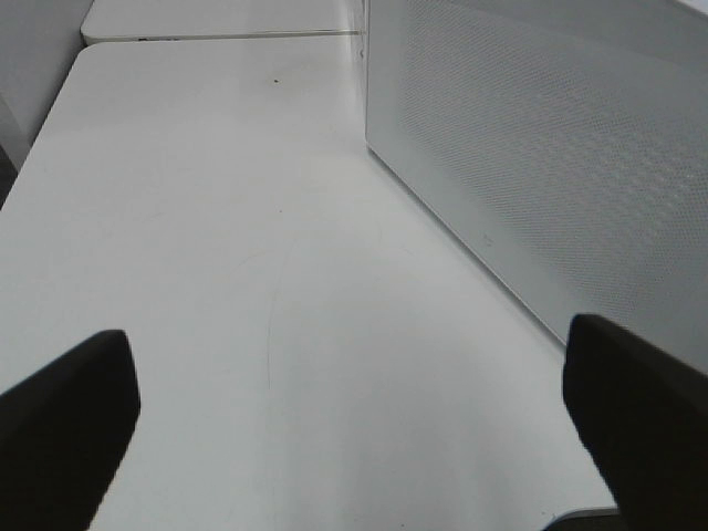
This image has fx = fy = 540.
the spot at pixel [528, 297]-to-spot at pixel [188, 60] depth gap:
268 mm
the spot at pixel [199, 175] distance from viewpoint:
535 mm
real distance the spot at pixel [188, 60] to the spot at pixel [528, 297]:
504 mm
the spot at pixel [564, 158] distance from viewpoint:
326 mm
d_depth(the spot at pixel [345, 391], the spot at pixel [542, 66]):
63 mm
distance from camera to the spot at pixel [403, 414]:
367 mm
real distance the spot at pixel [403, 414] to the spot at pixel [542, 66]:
234 mm
